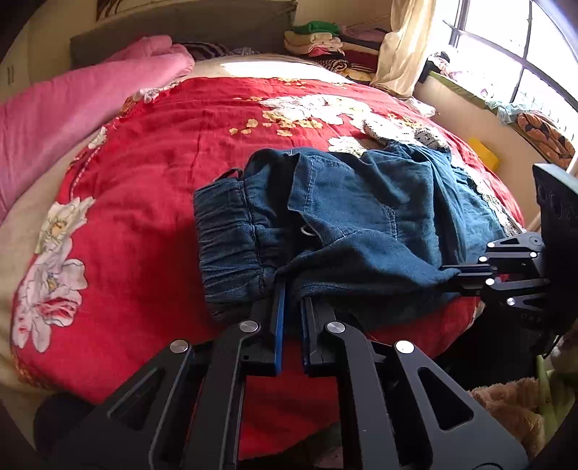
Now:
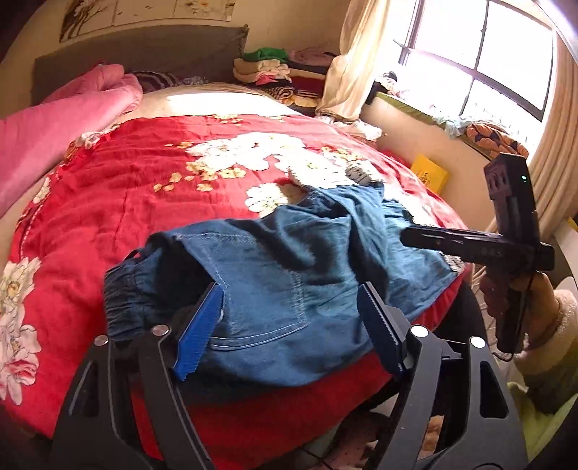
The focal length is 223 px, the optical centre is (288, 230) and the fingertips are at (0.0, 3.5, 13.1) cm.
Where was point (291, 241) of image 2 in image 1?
[384, 177]
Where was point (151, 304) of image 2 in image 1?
[264, 223]
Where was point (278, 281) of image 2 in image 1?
[374, 213]
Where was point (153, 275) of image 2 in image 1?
[264, 191]
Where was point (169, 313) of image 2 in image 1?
[284, 234]
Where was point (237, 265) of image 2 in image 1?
[338, 192]
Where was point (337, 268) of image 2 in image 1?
[427, 205]
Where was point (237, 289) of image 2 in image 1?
[339, 216]
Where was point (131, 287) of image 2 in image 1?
[240, 202]
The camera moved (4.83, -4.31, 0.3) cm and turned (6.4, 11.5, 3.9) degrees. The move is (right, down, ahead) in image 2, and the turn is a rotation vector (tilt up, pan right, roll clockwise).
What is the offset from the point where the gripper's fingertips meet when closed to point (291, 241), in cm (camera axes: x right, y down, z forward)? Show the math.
In image 1: (384, 177)
Lens distortion: too large to triangulate
Depth by eye ≈ 22.6 cm
Right of the camera = (x - centre x) * depth / focal length = (291 - 288) * 22.6 / 223 = 0.3 cm
Down from the camera = (y - centre y) * depth / focal length = (241 - 230) * 22.6 / 223 = 1.1 cm
Offset = (right, down, depth) - fingertips = (0.3, 1.1, 22.6) - (0.0, 3.5, 13.1) = (0.3, -2.4, 9.5) cm
Between the fingers? no
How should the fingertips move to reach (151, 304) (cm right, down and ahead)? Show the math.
In image 1: (264, 223)
Lens distortion: too large to triangulate
Depth by eye ≈ 12.8 cm
Right of the camera ≈ -9.5 cm
Down from the camera ≈ 5.2 cm
Offset = (right, down, depth) - fingertips = (-9.5, 5.2, 12.8) - (0.0, 3.5, 13.1) = (-9.5, 1.7, -0.3) cm
Between the fingers? no
